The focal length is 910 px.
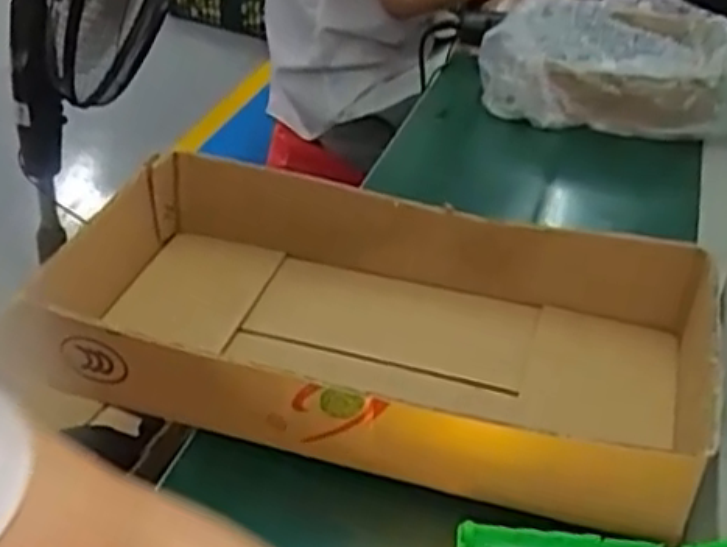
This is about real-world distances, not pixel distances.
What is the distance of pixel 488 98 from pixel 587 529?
563 millimetres

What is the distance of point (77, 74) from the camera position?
3.271ft

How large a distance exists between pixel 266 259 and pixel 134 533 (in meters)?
0.416

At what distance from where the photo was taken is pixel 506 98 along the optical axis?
0.958 m

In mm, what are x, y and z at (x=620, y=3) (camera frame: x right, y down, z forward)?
(297, -312, 1071)

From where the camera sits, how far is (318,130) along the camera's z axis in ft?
4.555

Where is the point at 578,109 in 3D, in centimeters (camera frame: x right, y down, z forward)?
(21.6, -16.5, 93.2)

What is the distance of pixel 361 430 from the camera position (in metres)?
0.523

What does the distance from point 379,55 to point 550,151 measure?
45.8 centimetres

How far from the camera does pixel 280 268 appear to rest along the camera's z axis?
725mm

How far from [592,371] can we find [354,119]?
2.698 feet

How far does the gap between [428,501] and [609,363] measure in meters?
0.183

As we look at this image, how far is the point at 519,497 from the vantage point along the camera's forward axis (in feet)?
1.704

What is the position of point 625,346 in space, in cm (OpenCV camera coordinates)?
(18.5, 5.2, 65.6)

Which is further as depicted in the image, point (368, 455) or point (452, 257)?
point (452, 257)

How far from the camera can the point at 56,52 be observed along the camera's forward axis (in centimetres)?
105.4

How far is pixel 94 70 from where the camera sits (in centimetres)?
99.3

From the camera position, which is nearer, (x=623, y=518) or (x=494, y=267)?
(x=623, y=518)

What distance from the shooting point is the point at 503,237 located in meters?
0.666

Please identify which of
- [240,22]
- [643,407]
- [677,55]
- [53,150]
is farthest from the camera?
[240,22]

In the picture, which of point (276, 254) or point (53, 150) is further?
point (53, 150)

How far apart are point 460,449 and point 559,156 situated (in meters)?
0.527

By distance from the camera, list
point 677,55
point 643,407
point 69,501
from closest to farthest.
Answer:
point 69,501 → point 643,407 → point 677,55
